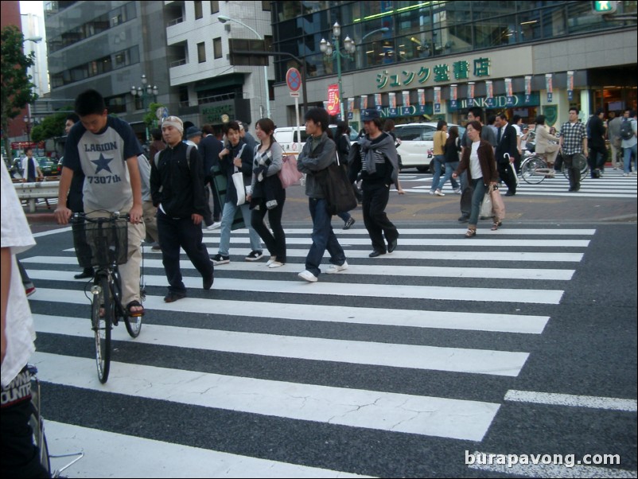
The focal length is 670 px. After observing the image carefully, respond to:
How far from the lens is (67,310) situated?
735 centimetres

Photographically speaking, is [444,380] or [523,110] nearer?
[444,380]

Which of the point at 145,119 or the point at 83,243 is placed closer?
the point at 83,243

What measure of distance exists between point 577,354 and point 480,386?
0.95 m

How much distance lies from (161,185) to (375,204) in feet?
9.56

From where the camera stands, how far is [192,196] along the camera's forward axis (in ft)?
22.8

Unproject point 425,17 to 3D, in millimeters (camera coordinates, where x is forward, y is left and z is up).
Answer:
(36906, -5889, 12330)

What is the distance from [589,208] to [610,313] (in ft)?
22.6

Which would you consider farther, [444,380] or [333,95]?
[333,95]

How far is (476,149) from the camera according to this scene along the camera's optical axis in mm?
9836

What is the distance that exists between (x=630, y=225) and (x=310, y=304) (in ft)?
19.3

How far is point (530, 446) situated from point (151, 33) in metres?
58.2

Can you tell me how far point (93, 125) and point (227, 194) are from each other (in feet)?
14.4

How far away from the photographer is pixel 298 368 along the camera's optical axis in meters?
4.89

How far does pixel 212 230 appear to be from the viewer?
43.1 ft

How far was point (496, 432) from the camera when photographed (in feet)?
11.9

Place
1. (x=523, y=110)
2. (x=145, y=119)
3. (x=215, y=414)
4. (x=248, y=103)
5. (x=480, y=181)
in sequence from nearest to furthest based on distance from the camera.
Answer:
(x=215, y=414), (x=480, y=181), (x=523, y=110), (x=145, y=119), (x=248, y=103)

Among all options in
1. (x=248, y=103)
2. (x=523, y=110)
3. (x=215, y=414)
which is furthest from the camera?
(x=248, y=103)

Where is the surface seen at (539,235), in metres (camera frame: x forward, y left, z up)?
(9.91, -3.29, 0.07)

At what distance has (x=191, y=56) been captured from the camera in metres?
51.7

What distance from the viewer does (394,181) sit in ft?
29.0

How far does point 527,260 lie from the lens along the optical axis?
8242 millimetres

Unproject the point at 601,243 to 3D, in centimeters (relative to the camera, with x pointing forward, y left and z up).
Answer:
(888, -377, -6)
